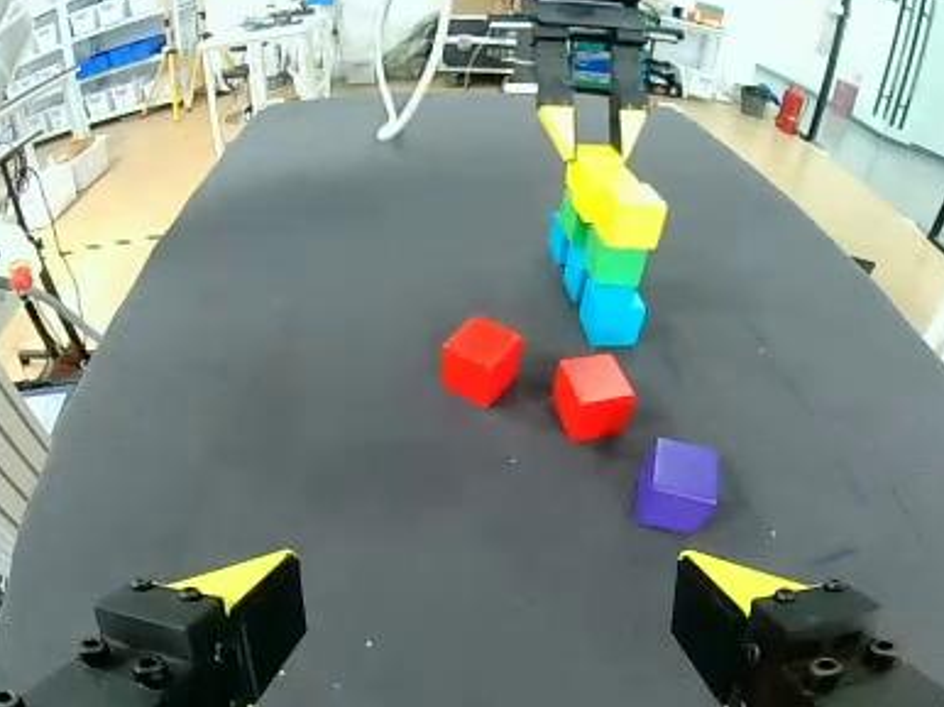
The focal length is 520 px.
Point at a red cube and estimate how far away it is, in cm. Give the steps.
Pixel: (593, 395)
Edges: (594, 355), (594, 436)
Apparent size = 436 - 355 = 81 px
Actual size ≈ 4.0 cm
Depth = focal length · actual size / apparent size = 520 · 4.0 / 81 = 25.7 cm
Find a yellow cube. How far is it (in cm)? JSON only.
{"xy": [634, 218], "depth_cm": 27.0}
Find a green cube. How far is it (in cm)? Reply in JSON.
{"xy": [615, 267], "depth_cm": 29.3}
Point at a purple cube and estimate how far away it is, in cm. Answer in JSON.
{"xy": [678, 480], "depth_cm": 20.7}
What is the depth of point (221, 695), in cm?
6.2
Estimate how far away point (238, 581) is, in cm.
8.3
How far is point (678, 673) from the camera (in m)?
0.173
